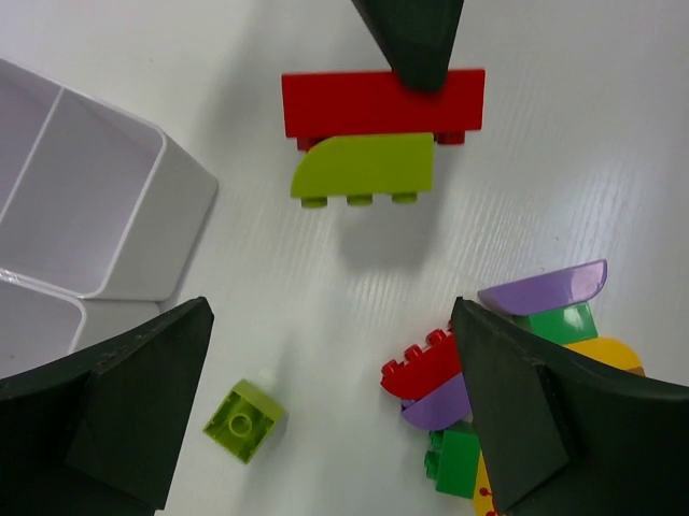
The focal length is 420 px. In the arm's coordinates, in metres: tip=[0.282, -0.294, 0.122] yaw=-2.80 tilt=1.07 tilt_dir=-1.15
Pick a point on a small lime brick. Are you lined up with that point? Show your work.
Small lime brick: pixel (244, 419)
Where the gripper would land if lowered straight down: (364, 323)
Offset right in the image ≈ -0.068 m
Offset up in the image ≈ -0.055 m
Image right, in the arm's axes = (cos(yaw), sin(yaw)) = (cos(-2.80), sin(-2.80)) = (-0.942, -0.335)
Image up, in the arm's axes = (-sin(yaw), cos(yaw)) = (0.335, -0.942)
Move = offset right · image right + offset up · image up = -0.068 · (-0.942, -0.335) + (-0.055) · (0.335, -0.942) = (0.046, 0.075) m
Goal = tip + move = (0.282, -0.294) + (0.046, 0.075) = (0.328, -0.219) m
Length of the move = √(0.046² + 0.075²) = 0.088 m
Lined up (within 0.02 m)? 0.088 ≥ 0.02, so no
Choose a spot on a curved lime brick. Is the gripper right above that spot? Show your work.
Curved lime brick: pixel (364, 168)
Where the gripper would land if lowered straight down: (364, 323)
Offset right in the image ≈ 0.015 m
Offset up in the image ≈ 0.046 m
Image right, in the arm's axes = (cos(yaw), sin(yaw)) = (cos(-2.80), sin(-2.80)) = (-0.942, -0.335)
Image up, in the arm's axes = (-sin(yaw), cos(yaw)) = (0.335, -0.942)
Move = offset right · image right + offset up · image up = 0.015 · (-0.942, -0.335) + 0.046 · (0.335, -0.942) = (0.001, -0.048) m
Goal = tip + move = (0.282, -0.294) + (0.001, -0.048) = (0.283, -0.342) m
Length of the move = √(0.001² + (-0.048)²) = 0.048 m
Lined up (within 0.02 m)? 0.048 ≥ 0.02, so no
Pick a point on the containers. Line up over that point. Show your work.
Containers: pixel (162, 200)
Where the gripper would land if lowered straight down: (364, 323)
Offset right in the image ≈ -0.102 m
Offset up in the image ≈ 0.065 m
Image right, in the arm's axes = (cos(yaw), sin(yaw)) = (cos(-2.80), sin(-2.80)) = (-0.942, -0.335)
Image up, in the arm's axes = (-sin(yaw), cos(yaw)) = (0.335, -0.942)
Move = offset right · image right + offset up · image up = -0.102 · (-0.942, -0.335) + 0.065 · (0.335, -0.942) = (0.118, -0.027) m
Goal = tip + move = (0.282, -0.294) + (0.118, -0.027) = (0.400, -0.321) m
Length of the move = √(0.118² + (-0.027)²) = 0.121 m
Lined up already (within 0.02 m)? 0.121 ≥ 0.02, so no
